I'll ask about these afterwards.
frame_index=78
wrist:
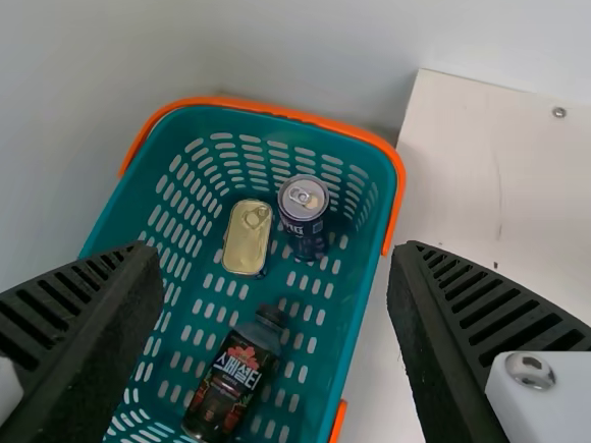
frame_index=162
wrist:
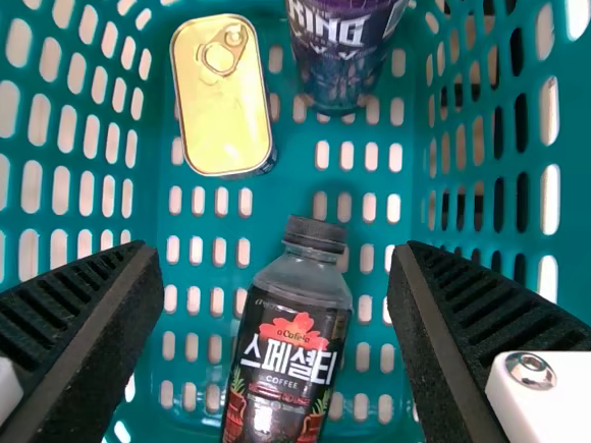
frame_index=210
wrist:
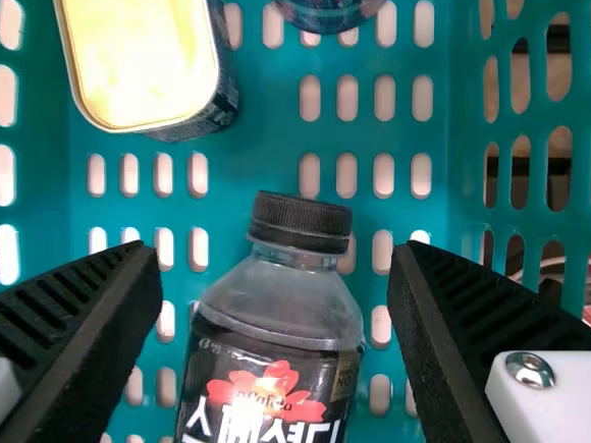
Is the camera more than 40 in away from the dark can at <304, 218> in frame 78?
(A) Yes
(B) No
B
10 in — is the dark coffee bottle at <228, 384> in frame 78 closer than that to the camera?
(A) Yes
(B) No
B
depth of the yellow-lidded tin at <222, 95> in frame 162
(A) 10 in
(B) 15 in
A
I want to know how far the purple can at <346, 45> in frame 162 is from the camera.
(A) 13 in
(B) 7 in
B
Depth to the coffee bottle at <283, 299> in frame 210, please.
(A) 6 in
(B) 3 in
A
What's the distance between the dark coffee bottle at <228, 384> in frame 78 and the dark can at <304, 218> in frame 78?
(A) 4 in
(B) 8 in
B
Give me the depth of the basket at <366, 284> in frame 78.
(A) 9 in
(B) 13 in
B
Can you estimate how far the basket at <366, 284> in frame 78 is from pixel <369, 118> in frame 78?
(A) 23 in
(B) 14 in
B
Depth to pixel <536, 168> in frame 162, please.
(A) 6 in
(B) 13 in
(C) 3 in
A
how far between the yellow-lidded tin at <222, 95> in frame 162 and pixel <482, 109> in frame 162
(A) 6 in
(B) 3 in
A
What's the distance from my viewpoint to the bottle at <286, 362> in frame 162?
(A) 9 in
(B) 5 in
A
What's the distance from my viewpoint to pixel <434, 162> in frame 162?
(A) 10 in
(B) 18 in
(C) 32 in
A
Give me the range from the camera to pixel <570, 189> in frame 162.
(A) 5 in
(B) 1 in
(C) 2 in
A
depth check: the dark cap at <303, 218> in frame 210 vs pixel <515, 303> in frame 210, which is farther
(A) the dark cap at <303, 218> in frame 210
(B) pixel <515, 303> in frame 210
A
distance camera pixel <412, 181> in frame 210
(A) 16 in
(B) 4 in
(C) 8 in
C
